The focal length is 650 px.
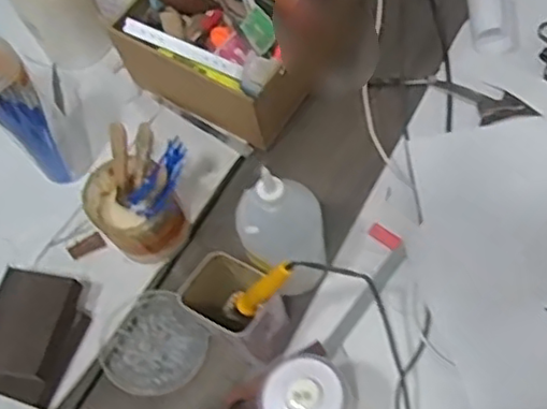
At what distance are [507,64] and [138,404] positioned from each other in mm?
580

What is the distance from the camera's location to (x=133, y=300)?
2.370 ft

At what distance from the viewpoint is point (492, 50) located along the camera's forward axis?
0.800 meters

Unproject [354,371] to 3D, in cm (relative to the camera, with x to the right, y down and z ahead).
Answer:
(8.3, 17.3, 66.1)

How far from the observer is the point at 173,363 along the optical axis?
692 millimetres

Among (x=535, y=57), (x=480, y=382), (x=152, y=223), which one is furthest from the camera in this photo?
(x=535, y=57)

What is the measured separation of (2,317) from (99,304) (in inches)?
3.54

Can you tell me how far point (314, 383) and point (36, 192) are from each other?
1.471ft

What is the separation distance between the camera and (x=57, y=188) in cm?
81.8

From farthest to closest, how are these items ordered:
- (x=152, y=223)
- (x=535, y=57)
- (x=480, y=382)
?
1. (x=535, y=57)
2. (x=152, y=223)
3. (x=480, y=382)

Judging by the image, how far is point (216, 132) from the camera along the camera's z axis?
80.5 centimetres

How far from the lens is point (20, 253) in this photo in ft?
2.540

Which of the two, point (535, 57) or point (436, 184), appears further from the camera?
point (535, 57)

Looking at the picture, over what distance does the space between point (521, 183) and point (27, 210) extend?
0.565 metres

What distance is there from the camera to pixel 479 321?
65.3cm

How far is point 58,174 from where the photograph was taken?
0.774 m

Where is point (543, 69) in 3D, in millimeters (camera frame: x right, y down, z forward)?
(334, -169, 779)

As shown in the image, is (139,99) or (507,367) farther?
(139,99)

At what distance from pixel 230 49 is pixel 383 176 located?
22.2cm

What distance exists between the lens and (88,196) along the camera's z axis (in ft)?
2.311

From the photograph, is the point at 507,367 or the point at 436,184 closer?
the point at 507,367

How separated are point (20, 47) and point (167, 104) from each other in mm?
211

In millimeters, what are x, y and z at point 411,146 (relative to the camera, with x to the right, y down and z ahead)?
(159, -67, 744)
